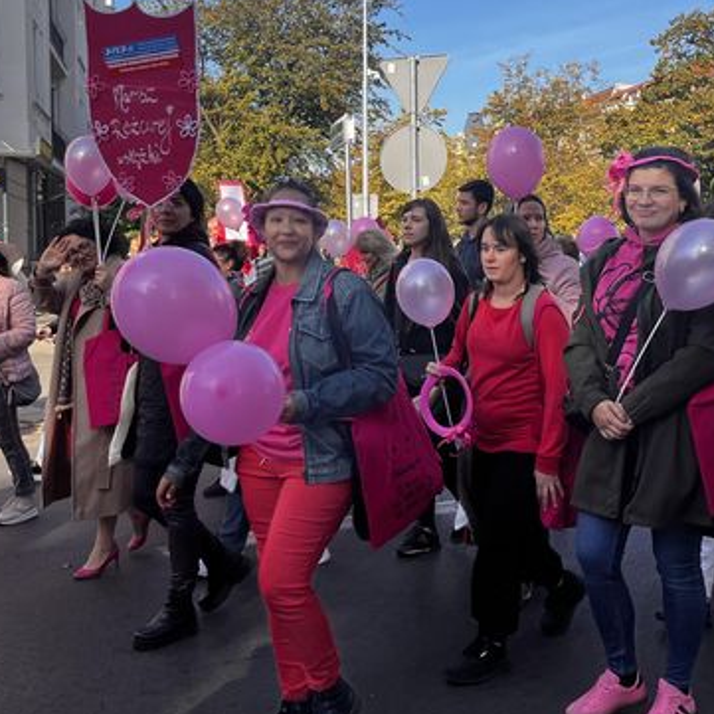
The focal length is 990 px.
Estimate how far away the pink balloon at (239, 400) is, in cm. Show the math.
Opposite edges: (179, 396), (286, 396)
Physical size ~ 30.0 cm
Size in the image = 286 - 179 = 107 px
Depth = focal length * physical size / size in the image = 990 * 30.0 / 107 = 277.6 cm
